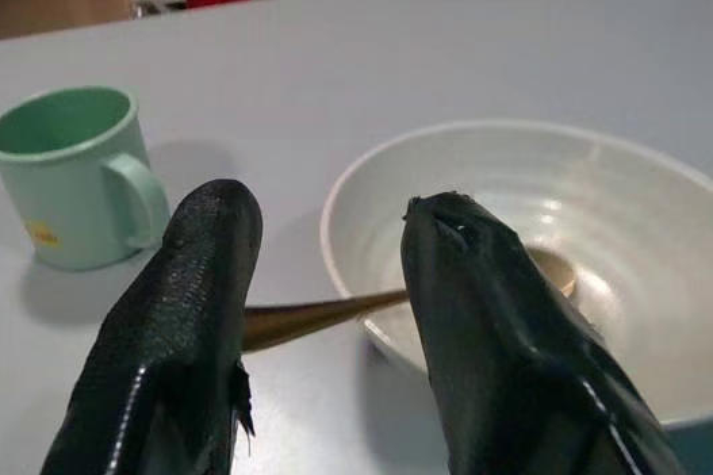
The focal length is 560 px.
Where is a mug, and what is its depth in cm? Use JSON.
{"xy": [68, 152], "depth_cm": 26.2}
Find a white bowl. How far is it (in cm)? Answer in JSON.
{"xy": [624, 211], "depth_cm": 24.8}
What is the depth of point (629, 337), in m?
0.221
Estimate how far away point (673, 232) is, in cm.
22.9
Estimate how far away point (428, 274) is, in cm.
8.5
